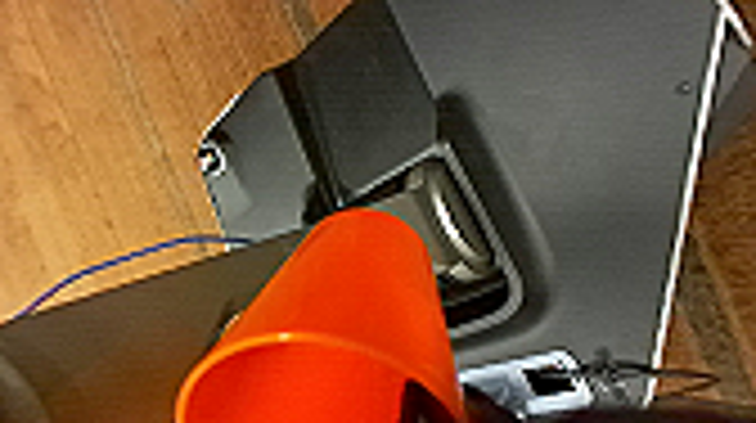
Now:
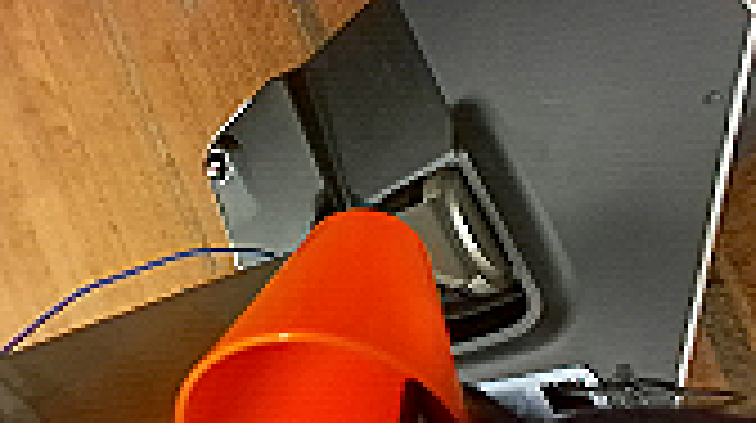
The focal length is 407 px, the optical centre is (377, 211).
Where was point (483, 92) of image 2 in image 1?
[466, 85]
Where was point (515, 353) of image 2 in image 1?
[497, 339]
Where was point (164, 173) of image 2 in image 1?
[158, 169]
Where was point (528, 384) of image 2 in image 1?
[511, 370]
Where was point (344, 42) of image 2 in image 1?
[332, 37]
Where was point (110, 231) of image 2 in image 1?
[105, 227]
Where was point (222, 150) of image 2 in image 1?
[213, 145]
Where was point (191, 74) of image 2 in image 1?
[182, 69]
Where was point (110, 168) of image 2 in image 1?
[104, 164]
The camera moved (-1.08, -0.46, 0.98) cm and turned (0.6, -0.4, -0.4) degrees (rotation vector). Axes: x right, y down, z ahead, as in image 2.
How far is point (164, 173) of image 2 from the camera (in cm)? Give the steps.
In image 1: (158, 169)
Lens distortion: small
Corrected for the turn = (158, 169) rotated by (-0.6, 0.4, 0.4) degrees = (162, 172)
Disparity in x = 162 - 164 = -2 px, too small to triangulate
Estimated depth ≈ 117.8 cm
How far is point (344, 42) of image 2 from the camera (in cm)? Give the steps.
In image 1: (332, 37)
Lens distortion: small
Corrected for the turn = (332, 37) rotated by (-0.6, 0.4, 0.4) degrees = (336, 42)
Disparity in x = 336 - 344 = -8 px, too small to triangulate
Estimated depth ≈ 53.8 cm
